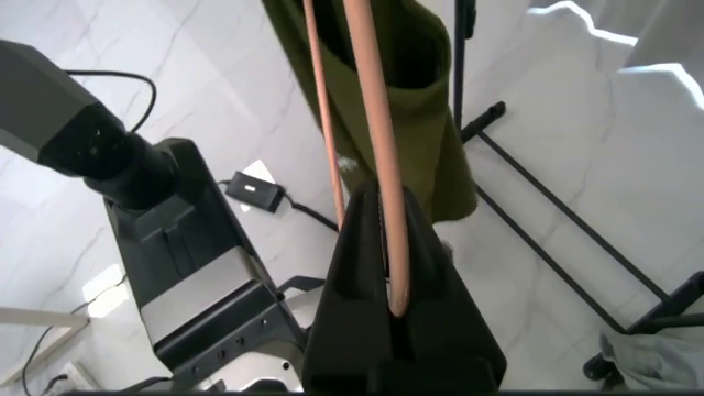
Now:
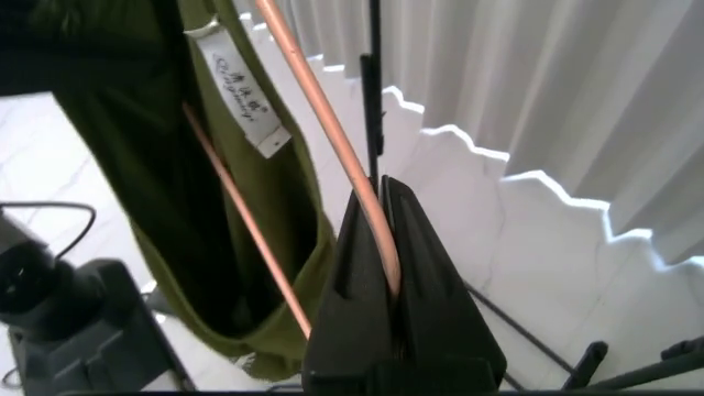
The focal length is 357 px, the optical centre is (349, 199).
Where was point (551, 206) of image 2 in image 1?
[681, 107]
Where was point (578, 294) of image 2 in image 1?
[694, 216]
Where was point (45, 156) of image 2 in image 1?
[132, 47]
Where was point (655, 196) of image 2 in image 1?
out of view
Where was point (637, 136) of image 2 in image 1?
out of view
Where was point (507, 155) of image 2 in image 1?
[635, 41]
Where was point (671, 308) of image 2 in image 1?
out of view
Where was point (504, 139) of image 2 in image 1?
[635, 20]
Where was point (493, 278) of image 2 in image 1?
[586, 190]
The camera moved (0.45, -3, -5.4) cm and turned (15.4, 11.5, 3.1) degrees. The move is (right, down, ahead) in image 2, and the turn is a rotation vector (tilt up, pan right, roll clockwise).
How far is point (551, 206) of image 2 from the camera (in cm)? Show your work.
In image 1: (681, 107)
Lens distortion: too large to triangulate
Depth by eye ≈ 132.6 cm
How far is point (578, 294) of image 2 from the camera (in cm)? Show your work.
In image 1: (694, 216)
Lens distortion: too large to triangulate
Depth by eye ≈ 112.8 cm
